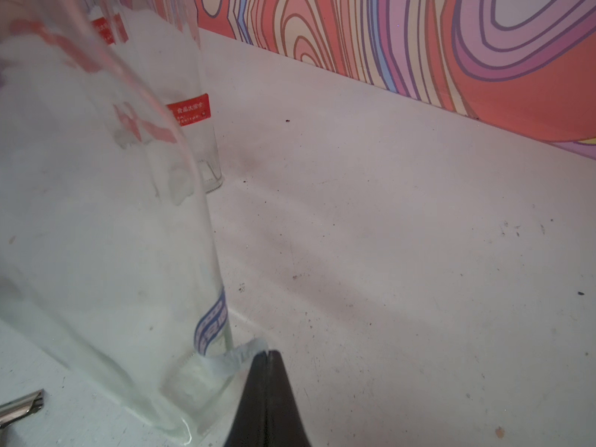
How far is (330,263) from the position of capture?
0.872 feet

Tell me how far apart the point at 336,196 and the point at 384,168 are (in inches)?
3.35

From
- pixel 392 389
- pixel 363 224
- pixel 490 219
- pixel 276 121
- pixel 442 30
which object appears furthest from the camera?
pixel 442 30

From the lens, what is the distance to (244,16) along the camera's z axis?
47.6cm

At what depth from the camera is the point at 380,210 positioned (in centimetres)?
31.1

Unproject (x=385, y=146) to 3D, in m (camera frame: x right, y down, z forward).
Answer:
(0.121, -0.102, 0.372)

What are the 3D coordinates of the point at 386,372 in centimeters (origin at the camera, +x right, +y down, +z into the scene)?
(7.3, 11.7, 22.1)

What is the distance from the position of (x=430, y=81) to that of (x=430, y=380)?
42.4 cm

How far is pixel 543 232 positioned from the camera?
0.326 m

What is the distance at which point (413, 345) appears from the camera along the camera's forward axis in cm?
23.6

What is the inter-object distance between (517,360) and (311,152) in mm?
286

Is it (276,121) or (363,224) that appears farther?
(276,121)

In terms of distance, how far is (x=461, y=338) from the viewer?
246 millimetres

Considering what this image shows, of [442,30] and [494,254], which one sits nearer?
[494,254]

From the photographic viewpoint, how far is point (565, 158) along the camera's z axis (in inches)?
15.78

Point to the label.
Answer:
(210, 325)

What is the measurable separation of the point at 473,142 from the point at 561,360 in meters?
0.268

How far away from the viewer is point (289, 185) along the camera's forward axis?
1.026 feet
